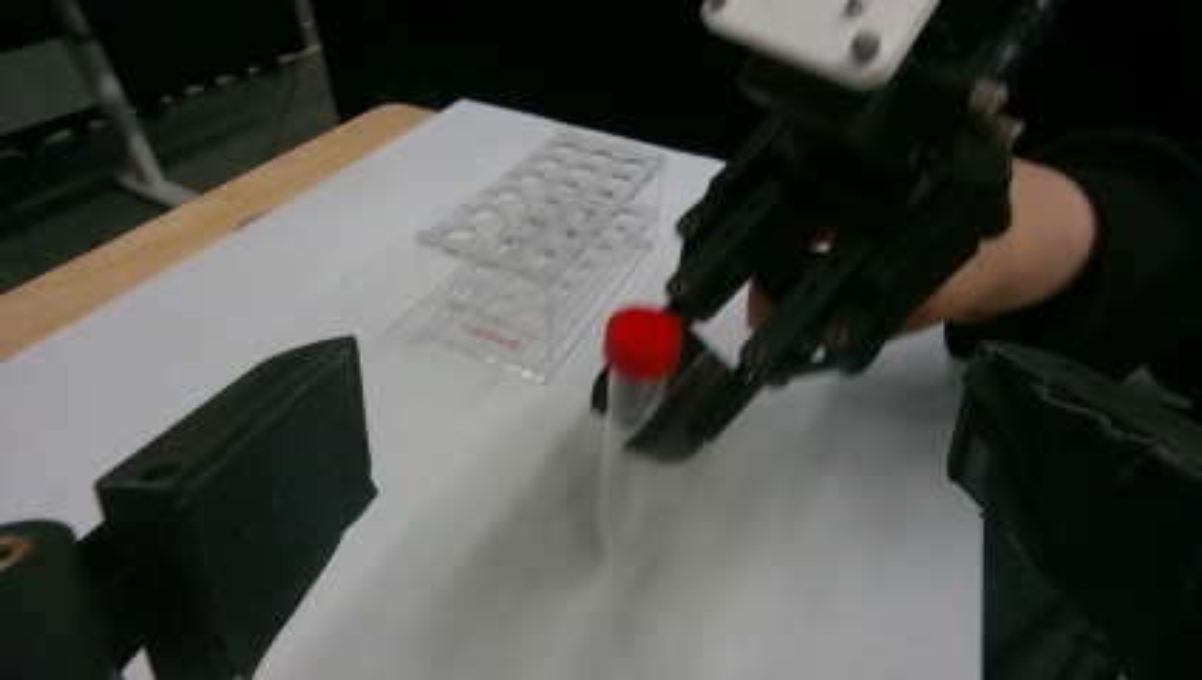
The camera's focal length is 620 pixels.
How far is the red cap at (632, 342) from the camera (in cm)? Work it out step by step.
Actual size ≈ 2.1 cm
Endpoints: (605, 342), (681, 342)
Size in pixels = 681 − 605 = 76 px
Depth = focal length × actual size ÷ size in pixels = 620 × 2.1 ÷ 76 = 17.1 cm
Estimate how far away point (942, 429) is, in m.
0.33
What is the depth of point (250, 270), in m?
0.41
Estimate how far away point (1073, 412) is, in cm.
6.8
